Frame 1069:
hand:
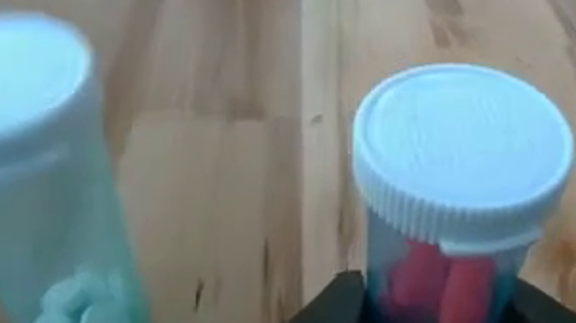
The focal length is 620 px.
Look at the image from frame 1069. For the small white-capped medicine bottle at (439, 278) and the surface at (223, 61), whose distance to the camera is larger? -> That's the surface at (223, 61).
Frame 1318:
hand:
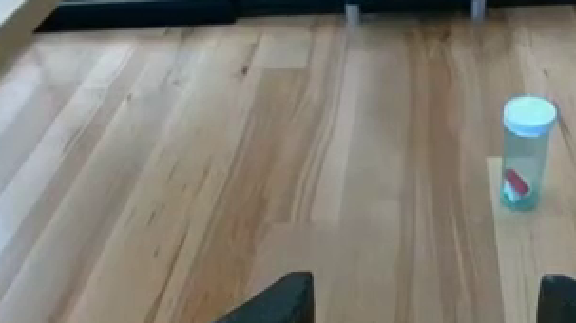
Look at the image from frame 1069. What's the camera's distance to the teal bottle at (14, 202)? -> Roughly 0.082 meters.
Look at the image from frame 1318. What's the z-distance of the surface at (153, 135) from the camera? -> Its depth is about 0.448 meters.
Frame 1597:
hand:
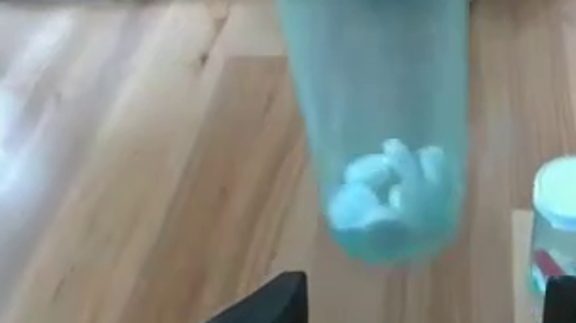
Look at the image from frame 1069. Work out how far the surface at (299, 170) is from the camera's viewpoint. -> The camera is 0.158 meters from the surface at (299, 170).
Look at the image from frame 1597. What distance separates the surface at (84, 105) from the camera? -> 0.382 meters from the camera.
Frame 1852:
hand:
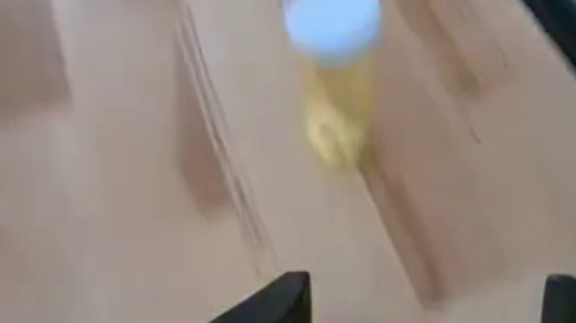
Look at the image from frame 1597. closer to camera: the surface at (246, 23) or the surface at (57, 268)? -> The surface at (57, 268) is closer.
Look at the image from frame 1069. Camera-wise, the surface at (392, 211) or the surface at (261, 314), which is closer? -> It's the surface at (392, 211).
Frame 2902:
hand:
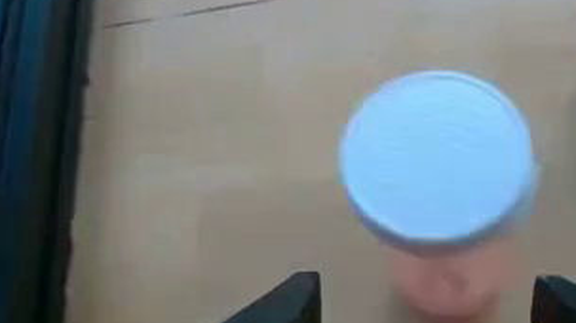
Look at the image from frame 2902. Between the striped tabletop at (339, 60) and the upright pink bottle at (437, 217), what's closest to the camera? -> The upright pink bottle.
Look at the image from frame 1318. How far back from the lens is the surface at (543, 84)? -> Its depth is about 0.422 meters.
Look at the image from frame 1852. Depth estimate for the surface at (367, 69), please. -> About 0.182 meters from the camera.
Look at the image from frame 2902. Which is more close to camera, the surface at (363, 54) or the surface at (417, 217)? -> The surface at (417, 217) is nearer.
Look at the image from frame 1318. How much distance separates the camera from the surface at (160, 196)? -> Approximately 0.397 meters.
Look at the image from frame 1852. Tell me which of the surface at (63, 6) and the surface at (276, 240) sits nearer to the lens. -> Closer: the surface at (276, 240)
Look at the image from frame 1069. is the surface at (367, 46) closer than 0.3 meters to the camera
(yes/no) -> Yes
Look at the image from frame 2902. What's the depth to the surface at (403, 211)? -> Looks like 0.089 meters.
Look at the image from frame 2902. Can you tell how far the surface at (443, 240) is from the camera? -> Close to 0.086 meters.
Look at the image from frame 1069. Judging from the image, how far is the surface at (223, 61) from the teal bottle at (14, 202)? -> Somewhere around 0.114 meters.
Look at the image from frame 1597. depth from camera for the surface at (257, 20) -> Roughly 0.407 meters from the viewpoint.
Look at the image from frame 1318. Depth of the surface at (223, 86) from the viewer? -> Depth: 0.486 meters.
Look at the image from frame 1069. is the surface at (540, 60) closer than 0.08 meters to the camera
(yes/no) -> No
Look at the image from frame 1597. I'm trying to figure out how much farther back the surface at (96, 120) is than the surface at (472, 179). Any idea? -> Something like 0.091 meters.
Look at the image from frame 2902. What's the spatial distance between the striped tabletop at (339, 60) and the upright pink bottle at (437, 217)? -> Roughly 0.091 meters.
